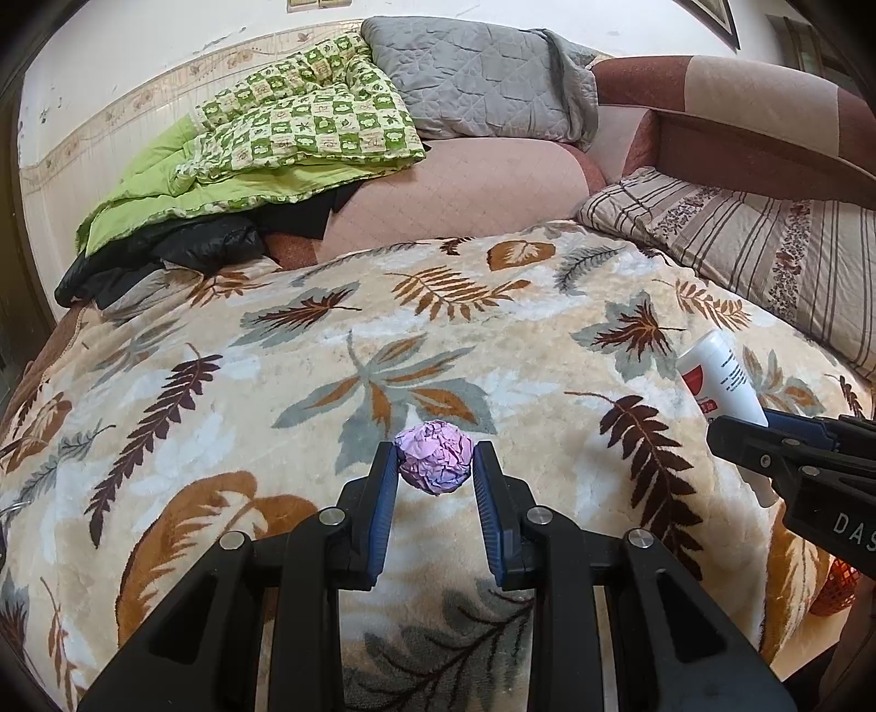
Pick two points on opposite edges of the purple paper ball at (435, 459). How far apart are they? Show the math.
Physical size ≈ 2.7 cm
Opposite edges: (431, 421), (439, 495)
Size in pixels = √((439 - 431)² + (495 - 421)²) = 74 px
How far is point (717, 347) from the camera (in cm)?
11.4
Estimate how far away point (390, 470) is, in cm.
10.2
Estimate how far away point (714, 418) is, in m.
0.116
